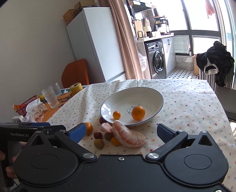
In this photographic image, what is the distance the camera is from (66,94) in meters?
0.718

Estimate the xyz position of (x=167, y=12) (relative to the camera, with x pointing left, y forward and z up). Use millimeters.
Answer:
(-1161, 1959, 2119)

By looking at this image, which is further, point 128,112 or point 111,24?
point 111,24

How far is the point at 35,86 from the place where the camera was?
3.489 ft

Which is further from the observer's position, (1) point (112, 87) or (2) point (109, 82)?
(2) point (109, 82)

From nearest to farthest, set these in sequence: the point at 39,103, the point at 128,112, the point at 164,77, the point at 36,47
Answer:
the point at 128,112
the point at 39,103
the point at 36,47
the point at 164,77

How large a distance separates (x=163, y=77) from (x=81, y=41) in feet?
5.383

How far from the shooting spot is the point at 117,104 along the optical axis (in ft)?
1.363

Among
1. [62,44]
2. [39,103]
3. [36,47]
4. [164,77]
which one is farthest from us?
[164,77]

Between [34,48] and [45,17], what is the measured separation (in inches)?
18.40

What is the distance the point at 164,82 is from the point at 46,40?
56.89 inches

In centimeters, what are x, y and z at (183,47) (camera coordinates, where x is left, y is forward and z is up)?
(-157.1, 224.1, 124.6)

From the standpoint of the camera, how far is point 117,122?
0.266 m

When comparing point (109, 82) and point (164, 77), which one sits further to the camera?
point (164, 77)

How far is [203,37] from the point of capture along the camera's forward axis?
1.710m

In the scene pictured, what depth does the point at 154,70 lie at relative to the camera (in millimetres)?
1815

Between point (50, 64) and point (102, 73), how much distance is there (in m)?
0.732

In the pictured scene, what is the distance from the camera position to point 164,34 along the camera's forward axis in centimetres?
209.9

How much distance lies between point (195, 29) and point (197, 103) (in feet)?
8.376

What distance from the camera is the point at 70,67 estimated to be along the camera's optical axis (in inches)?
51.05

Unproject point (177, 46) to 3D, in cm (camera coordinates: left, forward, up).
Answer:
(-143.9, 231.3, 130.5)

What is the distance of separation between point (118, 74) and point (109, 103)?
93.5cm

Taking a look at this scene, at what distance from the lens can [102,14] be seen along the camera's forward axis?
3.154 feet
